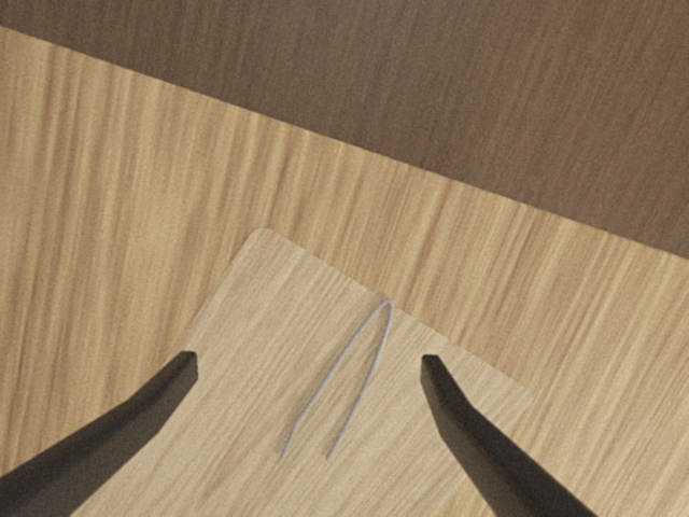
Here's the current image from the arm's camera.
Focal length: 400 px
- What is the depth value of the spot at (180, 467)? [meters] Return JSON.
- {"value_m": 0.334}
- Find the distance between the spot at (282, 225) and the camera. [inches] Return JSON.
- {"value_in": 11.4}
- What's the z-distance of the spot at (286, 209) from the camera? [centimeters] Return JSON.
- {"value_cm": 28.7}
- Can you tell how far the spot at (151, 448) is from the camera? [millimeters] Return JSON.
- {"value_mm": 323}
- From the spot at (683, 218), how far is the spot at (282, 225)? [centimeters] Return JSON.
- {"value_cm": 132.1}
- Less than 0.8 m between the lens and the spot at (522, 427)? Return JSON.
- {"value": true}
